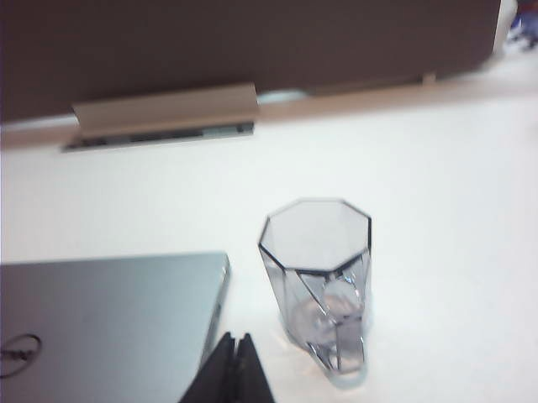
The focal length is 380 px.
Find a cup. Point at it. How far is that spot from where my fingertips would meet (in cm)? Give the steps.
Where the fingertips would meet: pixel (238, 348), depth ≈ 9.6 cm
Cup: pixel (321, 281), depth ≈ 23.5 cm
Forward = object depth - fingertip depth = 23.5 - 9.6 = 13.9 cm
Right of the fingertips ≈ 3.8 cm
Down from the fingertips ≈ 1.3 cm
Distance = √(forward² + right² + down²) = √(13.9² + 3.8² + 1.3²) = 14.5 cm
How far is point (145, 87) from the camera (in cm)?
74.5
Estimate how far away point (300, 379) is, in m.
0.288
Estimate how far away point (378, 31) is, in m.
0.645
